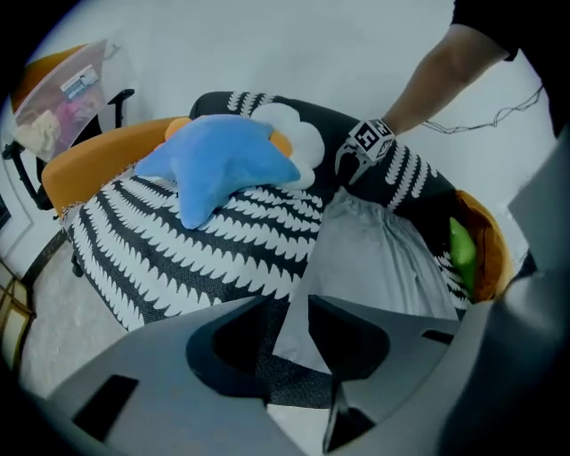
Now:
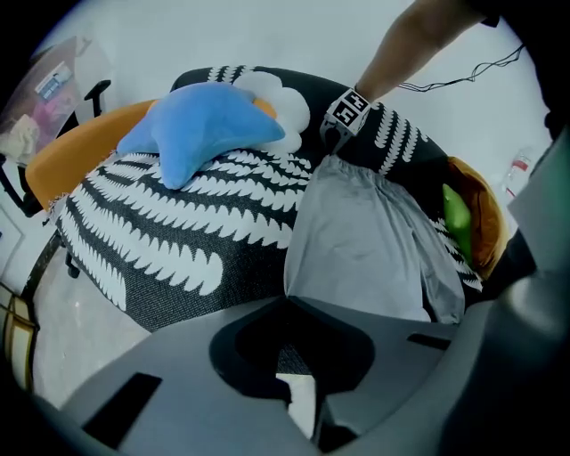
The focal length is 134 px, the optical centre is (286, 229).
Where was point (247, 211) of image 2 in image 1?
[261, 261]
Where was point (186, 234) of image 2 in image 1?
[204, 281]
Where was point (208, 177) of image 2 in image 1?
[225, 217]
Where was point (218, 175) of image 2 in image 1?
[235, 216]
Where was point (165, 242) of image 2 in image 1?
[183, 285]
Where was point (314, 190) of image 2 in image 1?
[325, 231]
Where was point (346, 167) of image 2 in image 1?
[355, 204]
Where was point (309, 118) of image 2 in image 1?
[323, 155]
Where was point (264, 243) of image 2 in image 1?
[276, 296]
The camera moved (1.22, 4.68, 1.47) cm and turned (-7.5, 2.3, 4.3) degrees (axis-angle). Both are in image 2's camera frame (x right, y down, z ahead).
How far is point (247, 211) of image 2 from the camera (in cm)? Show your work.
Same point in image 1: (261, 261)
Lens distortion: small
With the camera's turn undone = (261, 261) rotated by (7.5, -2.3, -4.3) degrees = (258, 245)
Shift in y = 245 - 211 = 34 px
Pixels from centre = 245 - 229 = 16 px
Depth = (focal length * move down - pixels from centre * move ahead) / shift = (134 * 4.68 - 16 * 1.47) / 34 = (627.12 - 23.52) / 34 = 603.6 / 34 = 17.8 cm
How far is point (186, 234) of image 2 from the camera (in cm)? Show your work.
Same point in image 1: (204, 281)
Lens distortion: too large to triangulate
Estimated depth ≈ 13.5 cm
